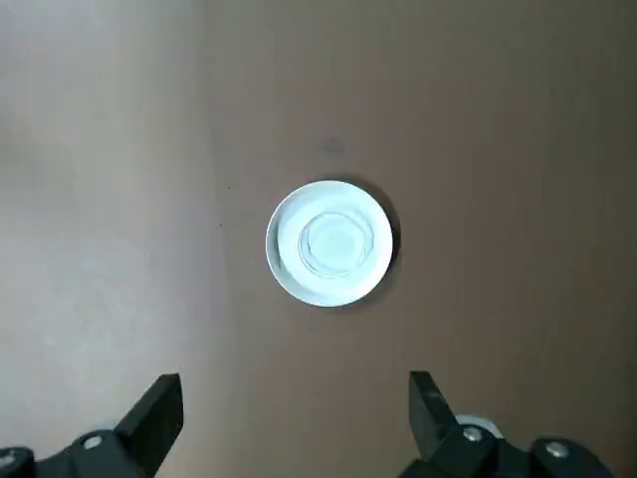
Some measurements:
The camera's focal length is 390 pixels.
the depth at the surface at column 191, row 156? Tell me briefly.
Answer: About 0.560 m.
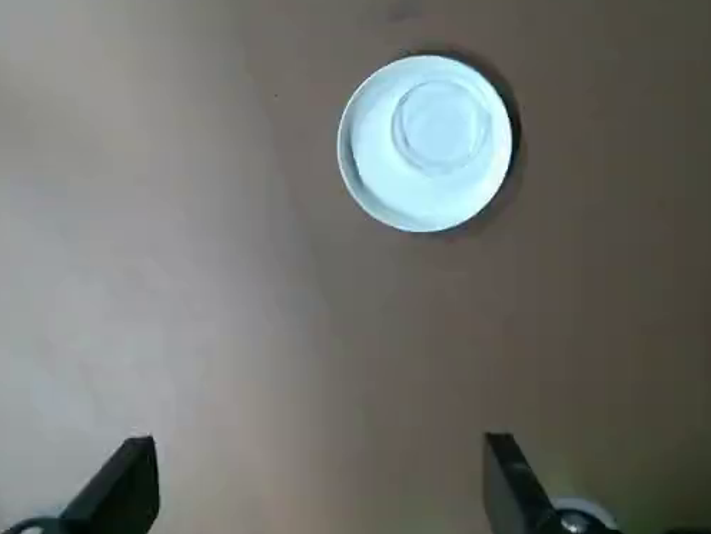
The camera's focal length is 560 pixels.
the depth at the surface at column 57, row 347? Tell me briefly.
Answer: About 0.673 m.
